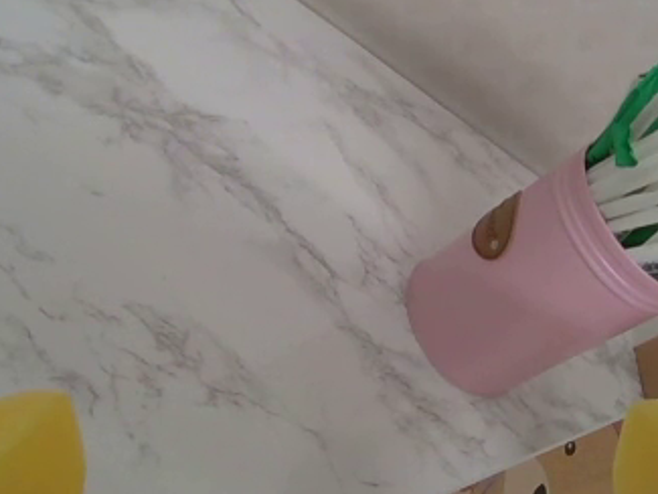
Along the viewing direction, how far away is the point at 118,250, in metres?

Roughly 0.42 metres.

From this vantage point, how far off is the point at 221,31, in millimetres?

I'd say 558 millimetres.

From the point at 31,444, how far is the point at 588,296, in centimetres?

~40 centimetres

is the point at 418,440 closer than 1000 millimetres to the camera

Yes.

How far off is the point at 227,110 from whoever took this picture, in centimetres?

About 52 centimetres from the camera.

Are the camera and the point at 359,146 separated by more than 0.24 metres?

Yes.

